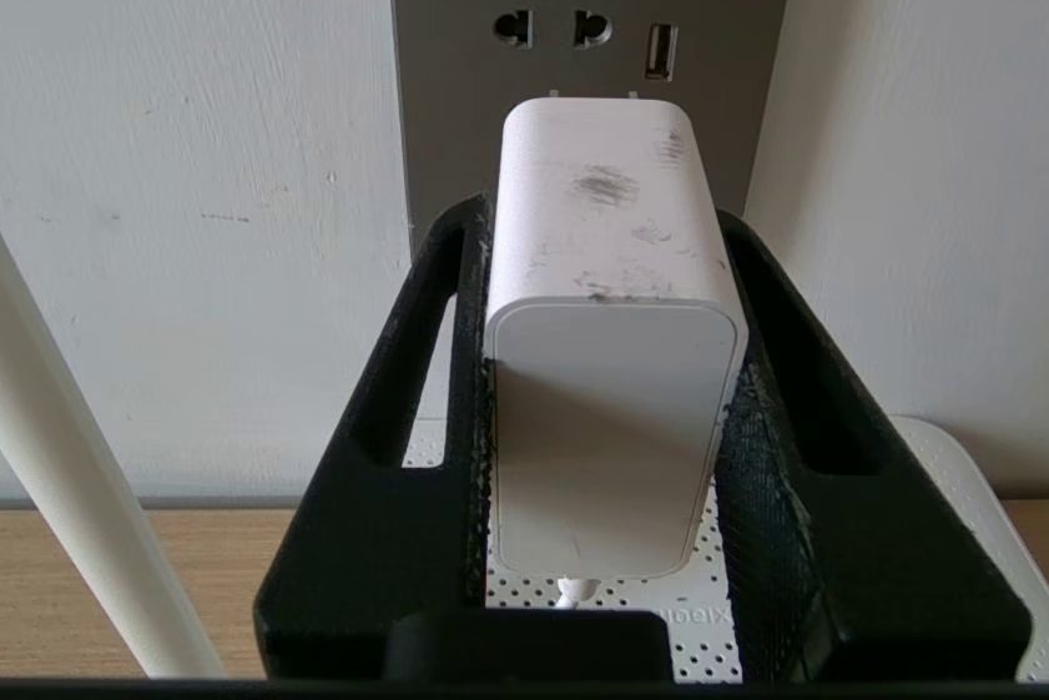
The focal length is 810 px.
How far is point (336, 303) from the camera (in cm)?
22.8
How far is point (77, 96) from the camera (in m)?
0.190
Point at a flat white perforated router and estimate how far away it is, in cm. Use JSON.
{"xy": [981, 502], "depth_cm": 22.4}
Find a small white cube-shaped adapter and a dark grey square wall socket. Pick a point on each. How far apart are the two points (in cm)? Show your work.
Small white cube-shaped adapter: pixel (610, 351), depth ≈ 9.2 cm
Dark grey square wall socket: pixel (470, 90), depth ≈ 18.3 cm
Offset in the image plane ≈ 5.4 cm
Depth offset = 18.3 − 9.2 = 9.1 cm
Total distance = √(offset in the image plane² + depth offset²) = √(5.4² + 9.1²) = 10.6 cm
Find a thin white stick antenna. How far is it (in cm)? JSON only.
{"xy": [33, 437], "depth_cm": 11.6}
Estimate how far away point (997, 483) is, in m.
0.270
